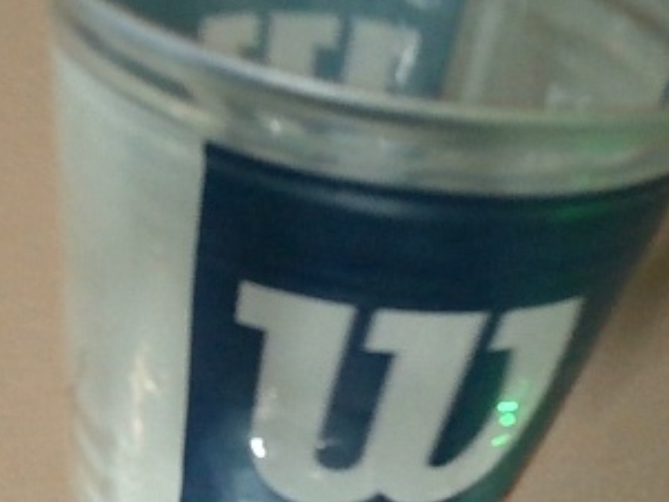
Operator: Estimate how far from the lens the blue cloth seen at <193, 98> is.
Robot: Blue cloth not found
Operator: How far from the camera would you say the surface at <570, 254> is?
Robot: About 12.8 cm
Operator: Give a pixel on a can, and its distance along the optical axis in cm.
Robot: <336, 363>, 11.8 cm
